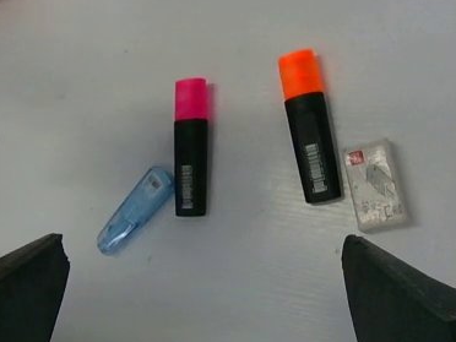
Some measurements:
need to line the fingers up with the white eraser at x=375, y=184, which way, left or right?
Right.
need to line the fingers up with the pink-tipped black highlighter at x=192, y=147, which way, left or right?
Left.
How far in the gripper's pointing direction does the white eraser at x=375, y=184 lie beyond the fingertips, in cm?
11.0 cm.
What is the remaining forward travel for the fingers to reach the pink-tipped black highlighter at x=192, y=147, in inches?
6.7 in.
